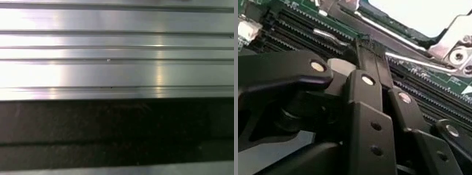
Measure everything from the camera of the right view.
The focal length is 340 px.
### Is point 440,100 more in the foreground than point 367,125?
no

### In terms of distance to the camera, which is greater: point 373,52 or point 319,157? Answer in a sentence.
Given point 373,52 and point 319,157, the farther one from the lens is point 373,52.

### In this picture, how far from the camera is point 446,158? Give it in centimeters. Roughly is fine. Answer in a sentence.
In this image, the depth of point 446,158 is roughly 10 centimetres.

### Which is closer: point 393,11, point 378,115? Answer in a sentence.
Between point 393,11 and point 378,115, the lens is nearest to point 378,115.

### need distance point 446,158 to point 393,11
Give it in centimeters. Roughly is fine. Answer in a sentence.
Point 393,11 lies at a distance from point 446,158 of about 8 centimetres.

